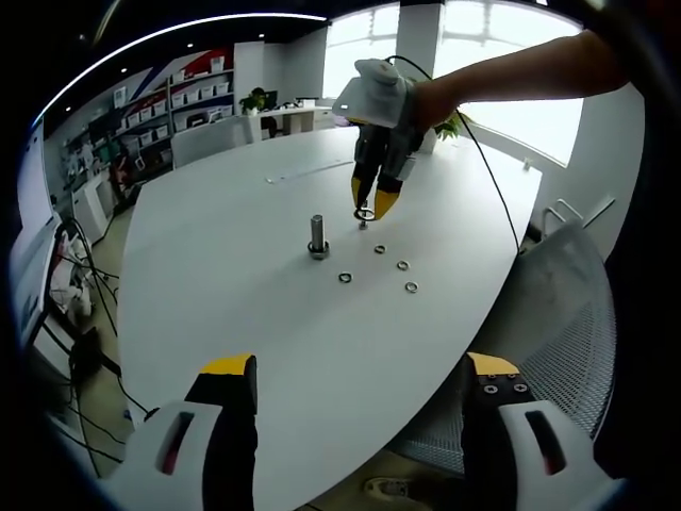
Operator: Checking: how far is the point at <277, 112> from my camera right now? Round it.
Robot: approximately 275 cm
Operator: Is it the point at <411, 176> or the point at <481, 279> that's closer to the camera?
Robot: the point at <481, 279>
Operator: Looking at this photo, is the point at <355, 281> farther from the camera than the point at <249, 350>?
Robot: yes
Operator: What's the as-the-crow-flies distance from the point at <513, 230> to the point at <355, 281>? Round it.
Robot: approximately 43 cm
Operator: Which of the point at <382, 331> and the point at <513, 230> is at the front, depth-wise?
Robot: the point at <382, 331>
